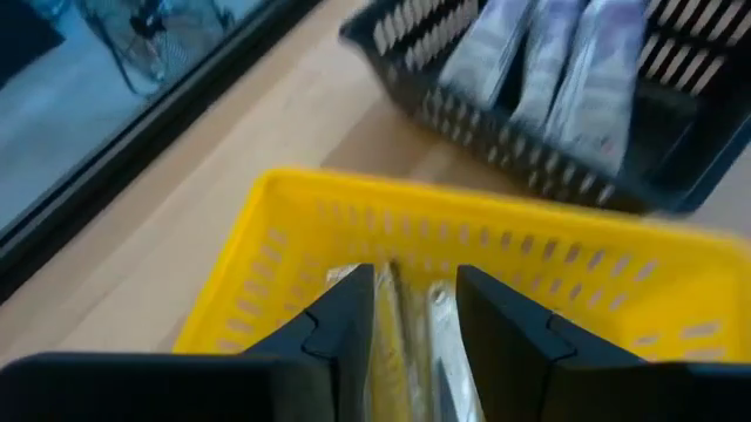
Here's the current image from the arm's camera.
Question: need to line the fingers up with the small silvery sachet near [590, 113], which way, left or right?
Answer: Right, judging by the image.

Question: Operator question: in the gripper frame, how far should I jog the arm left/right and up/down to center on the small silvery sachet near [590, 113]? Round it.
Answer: Go 8 centimeters right and 4 centimeters up.

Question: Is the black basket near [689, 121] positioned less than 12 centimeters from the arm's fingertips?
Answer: no

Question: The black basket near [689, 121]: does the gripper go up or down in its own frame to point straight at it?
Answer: The gripper should go up.

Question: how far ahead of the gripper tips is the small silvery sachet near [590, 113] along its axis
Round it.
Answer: It's 7 centimeters.

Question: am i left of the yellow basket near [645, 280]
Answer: yes

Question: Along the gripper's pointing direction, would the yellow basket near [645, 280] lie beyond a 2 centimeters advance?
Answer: no

